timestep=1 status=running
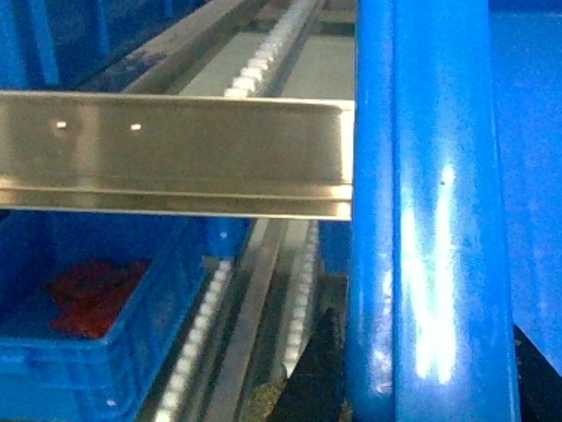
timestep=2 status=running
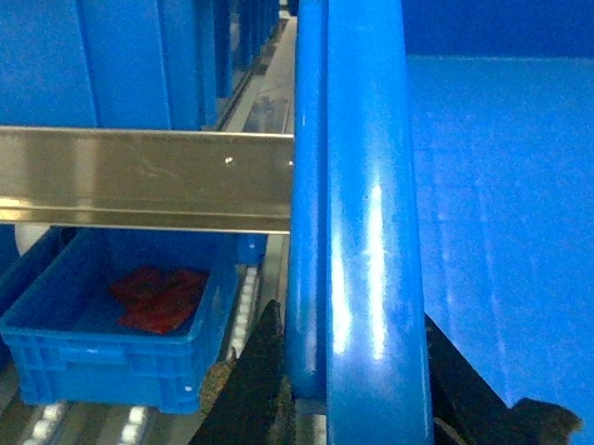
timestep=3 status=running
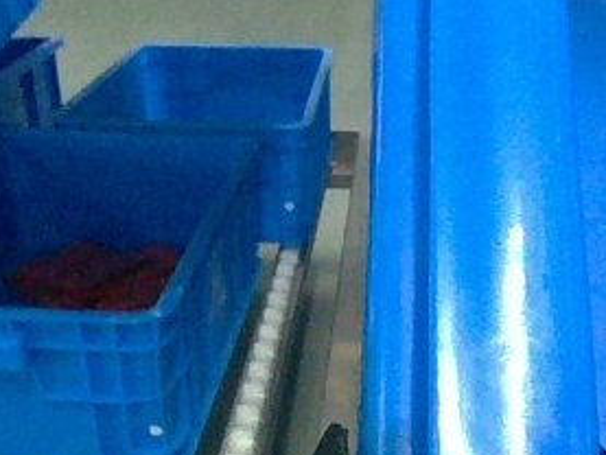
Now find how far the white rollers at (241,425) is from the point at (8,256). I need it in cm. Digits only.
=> 45.7
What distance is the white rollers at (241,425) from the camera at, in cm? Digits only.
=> 76.1
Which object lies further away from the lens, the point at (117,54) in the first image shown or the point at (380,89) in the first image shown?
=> point at (117,54) in the first image shown
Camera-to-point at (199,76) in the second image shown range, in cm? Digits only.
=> 42.5
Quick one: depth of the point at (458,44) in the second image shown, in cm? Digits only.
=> 28.1
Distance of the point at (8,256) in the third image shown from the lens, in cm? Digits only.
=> 108.4
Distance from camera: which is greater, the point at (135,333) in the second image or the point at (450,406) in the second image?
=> point at (135,333) in the second image
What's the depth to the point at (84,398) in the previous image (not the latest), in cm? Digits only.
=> 87.1
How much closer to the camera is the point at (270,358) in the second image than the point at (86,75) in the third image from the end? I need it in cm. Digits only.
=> 48.2
